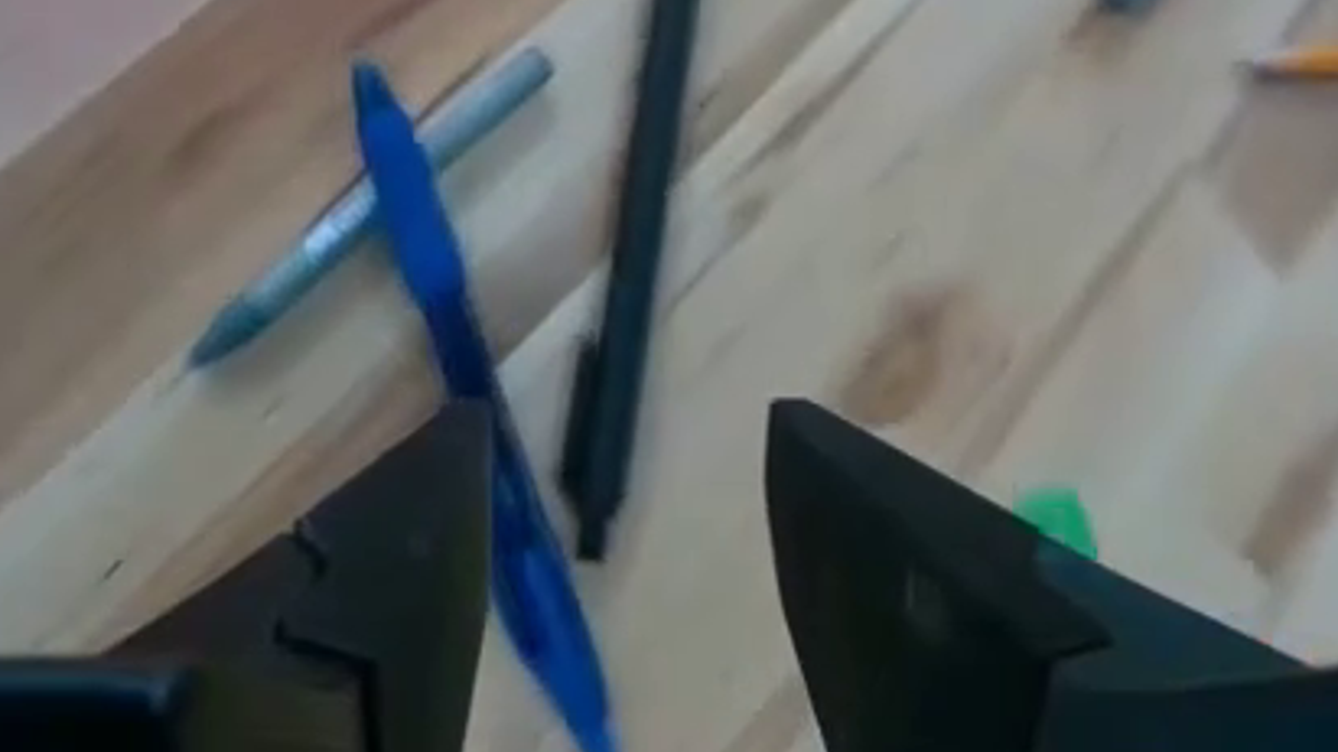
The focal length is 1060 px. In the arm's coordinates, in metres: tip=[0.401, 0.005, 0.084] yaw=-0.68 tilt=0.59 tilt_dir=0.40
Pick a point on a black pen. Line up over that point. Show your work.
Black pen: pixel (613, 356)
Where the gripper would land: (452, 447)
Offset right in the image ≈ 0.031 m
Offset up in the image ≈ 0.017 m
Image right, in the arm's axes = (cos(yaw), sin(yaw)) = (cos(-0.68), sin(-0.68)) = (0.778, -0.629)
Image up, in the arm's axes = (-sin(yaw), cos(yaw)) = (0.629, 0.778)
Move = offset right × image right + offset up × image up = 0.031 × (0.778, -0.629) + 0.017 × (0.629, 0.778) = (0.035, -0.006) m
Target = tip + move = (0.401, 0.005) + (0.035, -0.006) = (0.436, -0.001) m
Length of the move = √(0.035² + (-0.006)²) = 0.036 m
Lined up before the move (within 0.02 m)? 0.036 ≥ 0.02, so no
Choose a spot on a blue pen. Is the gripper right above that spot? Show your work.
Blue pen: pixel (532, 574)
Where the gripper would land: (452, 447)
Offset right in the image ≈ 0.016 m
Offset up in the image ≈ -0.024 m
Image right, in the arm's axes = (cos(yaw), sin(yaw)) = (cos(-0.68), sin(-0.68)) = (0.778, -0.629)
Image up, in the arm's axes = (-sin(yaw), cos(yaw)) = (0.629, 0.778)
Move = offset right × image right + offset up × image up = 0.016 × (0.778, -0.629) + (-0.024) × (0.629, 0.778) = (-0.003, -0.029) m
Target = tip + move = (0.401, 0.005) + (-0.003, -0.029) = (0.398, -0.024) m
Length of the move = √((-0.003)² + (-0.029)²) = 0.029 m
Lined up (within 0.02 m)? 0.029 ≥ 0.02, so no
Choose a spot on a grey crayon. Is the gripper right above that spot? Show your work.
Grey crayon: pixel (489, 99)
Where the gripper would land: (452, 447)
Offset right in the image ≈ 0.007 m
Offset up in the image ≈ 0.068 m
Image right, in the arm's axes = (cos(yaw), sin(yaw)) = (cos(-0.68), sin(-0.68)) = (0.778, -0.629)
Image up, in the arm's axes = (-sin(yaw), cos(yaw)) = (0.629, 0.778)
Move = offset right × image right + offset up × image up = 0.007 × (0.778, -0.629) + 0.068 × (0.629, 0.778) = (0.048, 0.049) m
Target = tip + move = (0.401, 0.005) + (0.048, 0.049) = (0.449, 0.054) m
Length of the move = √(0.048² + 0.049²) = 0.069 m
Lined up (within 0.02 m)? 0.069 ≥ 0.02, so no
